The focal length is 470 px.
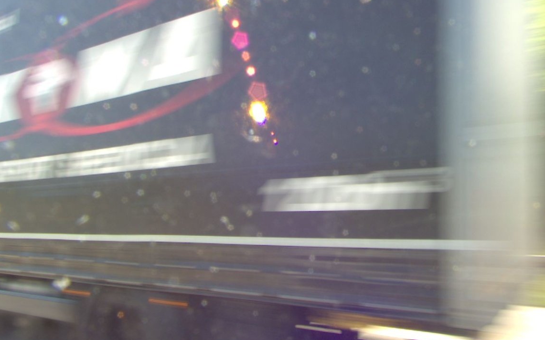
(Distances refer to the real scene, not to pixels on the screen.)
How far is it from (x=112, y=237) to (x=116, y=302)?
26.7 inches

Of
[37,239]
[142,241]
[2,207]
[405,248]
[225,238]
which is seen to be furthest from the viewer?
[2,207]

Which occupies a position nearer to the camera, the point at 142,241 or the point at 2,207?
the point at 142,241

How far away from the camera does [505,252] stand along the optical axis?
7.21 ft

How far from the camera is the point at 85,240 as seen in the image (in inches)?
167

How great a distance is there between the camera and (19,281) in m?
5.31

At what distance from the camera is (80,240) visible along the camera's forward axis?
14.1 feet

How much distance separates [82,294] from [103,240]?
72 cm

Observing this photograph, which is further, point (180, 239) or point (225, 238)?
point (180, 239)

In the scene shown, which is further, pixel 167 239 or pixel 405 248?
pixel 167 239

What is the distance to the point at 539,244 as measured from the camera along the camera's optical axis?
7.03ft

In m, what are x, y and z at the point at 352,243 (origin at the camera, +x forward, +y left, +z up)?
(2.74, -0.48, -0.43)

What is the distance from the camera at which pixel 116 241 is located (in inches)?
158

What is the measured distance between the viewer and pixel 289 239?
3016mm

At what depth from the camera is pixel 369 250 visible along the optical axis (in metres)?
2.67

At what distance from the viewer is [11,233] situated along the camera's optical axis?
198 inches

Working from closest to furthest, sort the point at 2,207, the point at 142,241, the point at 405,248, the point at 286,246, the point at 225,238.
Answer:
the point at 405,248
the point at 286,246
the point at 225,238
the point at 142,241
the point at 2,207

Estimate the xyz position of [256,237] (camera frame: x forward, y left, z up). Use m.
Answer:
(3.13, 0.10, -0.44)

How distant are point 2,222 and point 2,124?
1007mm

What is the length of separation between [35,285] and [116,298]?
126 centimetres

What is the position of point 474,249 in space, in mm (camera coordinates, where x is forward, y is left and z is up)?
(2278, -1016, -386)

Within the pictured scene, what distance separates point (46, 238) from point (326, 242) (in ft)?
10.2

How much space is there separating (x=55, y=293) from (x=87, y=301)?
54 cm
